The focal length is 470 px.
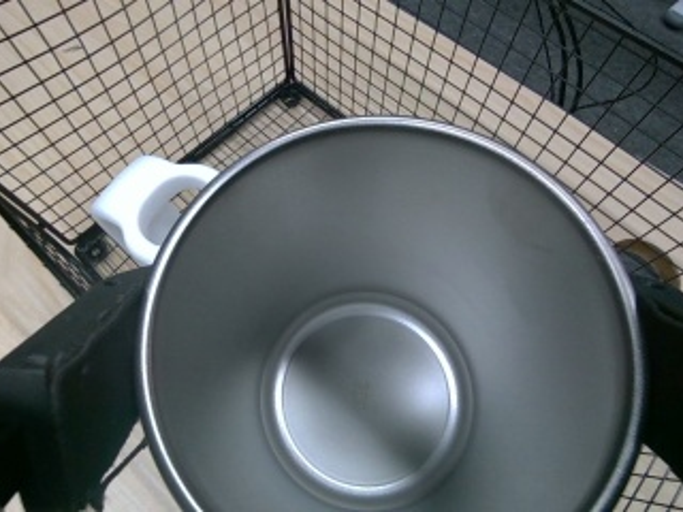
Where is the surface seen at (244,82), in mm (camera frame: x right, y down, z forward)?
(-76, -136, 360)

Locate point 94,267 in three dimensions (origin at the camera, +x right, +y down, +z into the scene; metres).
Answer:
(-0.158, 0.007, 0.293)

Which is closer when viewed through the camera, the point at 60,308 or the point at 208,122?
the point at 60,308

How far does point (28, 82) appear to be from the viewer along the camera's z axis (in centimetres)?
35.2

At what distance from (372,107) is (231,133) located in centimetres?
10.7

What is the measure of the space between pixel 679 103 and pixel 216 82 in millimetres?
1199

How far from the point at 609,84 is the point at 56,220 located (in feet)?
4.06

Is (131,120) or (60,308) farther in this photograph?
(131,120)

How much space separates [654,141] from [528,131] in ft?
2.69

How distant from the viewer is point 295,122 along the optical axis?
0.34 meters

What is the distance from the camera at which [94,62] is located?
360mm

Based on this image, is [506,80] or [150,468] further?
[506,80]

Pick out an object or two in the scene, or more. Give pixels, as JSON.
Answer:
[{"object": "mug", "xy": [391, 321]}, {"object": "basket", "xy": [148, 97]}]

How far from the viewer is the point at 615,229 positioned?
0.32 meters

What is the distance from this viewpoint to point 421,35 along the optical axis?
0.39m

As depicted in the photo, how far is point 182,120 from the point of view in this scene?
13.47 inches

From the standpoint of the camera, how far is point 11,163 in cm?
32.5

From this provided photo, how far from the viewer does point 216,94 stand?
13.70 inches
